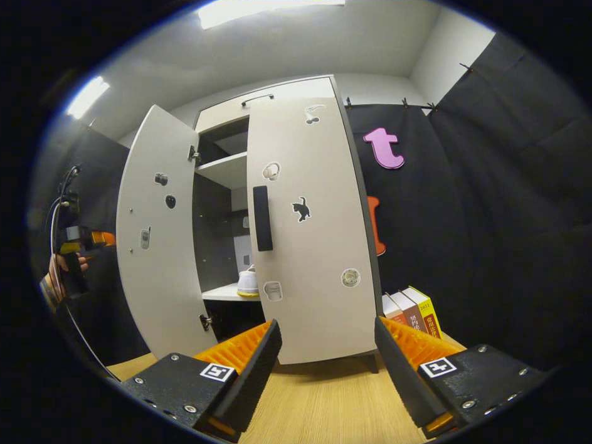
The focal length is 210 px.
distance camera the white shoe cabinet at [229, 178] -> 74.8 centimeters
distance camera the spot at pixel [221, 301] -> 60.8 centimeters
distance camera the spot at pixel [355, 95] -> 138.6 centimeters
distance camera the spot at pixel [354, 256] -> 42.2 centimeters
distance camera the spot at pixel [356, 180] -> 44.8 centimeters
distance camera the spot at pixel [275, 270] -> 45.3 centimeters
